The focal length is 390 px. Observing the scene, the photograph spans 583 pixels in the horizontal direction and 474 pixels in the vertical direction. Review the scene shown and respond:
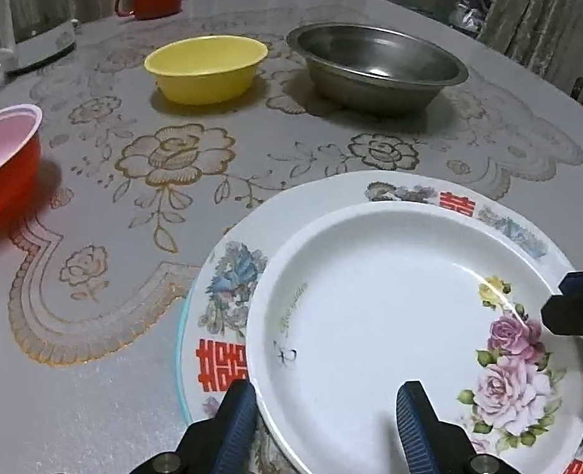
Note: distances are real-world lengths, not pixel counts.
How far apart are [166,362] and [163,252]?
0.069 m

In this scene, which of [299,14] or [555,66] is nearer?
[299,14]

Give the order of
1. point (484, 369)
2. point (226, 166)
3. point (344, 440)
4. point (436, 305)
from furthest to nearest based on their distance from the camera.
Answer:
point (226, 166), point (436, 305), point (484, 369), point (344, 440)

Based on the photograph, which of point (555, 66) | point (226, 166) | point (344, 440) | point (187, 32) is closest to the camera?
point (344, 440)

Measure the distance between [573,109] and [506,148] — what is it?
0.286 m

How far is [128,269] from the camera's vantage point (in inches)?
7.93

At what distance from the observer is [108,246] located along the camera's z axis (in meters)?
0.212

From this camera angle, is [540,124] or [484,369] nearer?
[484,369]

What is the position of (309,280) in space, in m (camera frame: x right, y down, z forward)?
(0.008, 0.019, 0.167)

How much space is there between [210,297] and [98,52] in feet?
1.650

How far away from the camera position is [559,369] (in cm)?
13.2

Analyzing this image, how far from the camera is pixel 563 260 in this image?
16.7 centimetres

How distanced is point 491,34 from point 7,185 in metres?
2.705

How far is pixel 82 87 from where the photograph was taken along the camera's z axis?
0.376 meters

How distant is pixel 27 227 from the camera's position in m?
0.223

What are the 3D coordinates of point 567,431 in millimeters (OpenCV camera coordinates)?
(107, 72, 106)

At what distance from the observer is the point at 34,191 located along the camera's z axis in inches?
9.79

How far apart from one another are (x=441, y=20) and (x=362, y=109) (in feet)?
8.550

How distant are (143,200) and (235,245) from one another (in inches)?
4.36

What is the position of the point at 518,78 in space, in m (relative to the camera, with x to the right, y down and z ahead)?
(0.347, -0.264, 0.493)

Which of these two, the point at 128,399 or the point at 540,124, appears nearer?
the point at 128,399

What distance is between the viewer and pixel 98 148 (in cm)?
28.5

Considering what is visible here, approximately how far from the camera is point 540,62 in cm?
189.3
